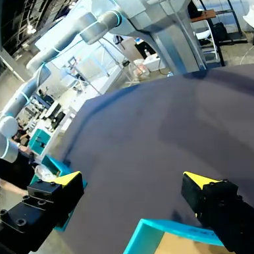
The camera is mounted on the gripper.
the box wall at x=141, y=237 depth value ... 215 mm.
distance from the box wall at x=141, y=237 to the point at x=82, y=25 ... 812 mm.
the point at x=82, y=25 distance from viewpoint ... 516 mm.
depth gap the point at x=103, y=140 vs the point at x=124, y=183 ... 244 mm.
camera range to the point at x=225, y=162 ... 300 mm.
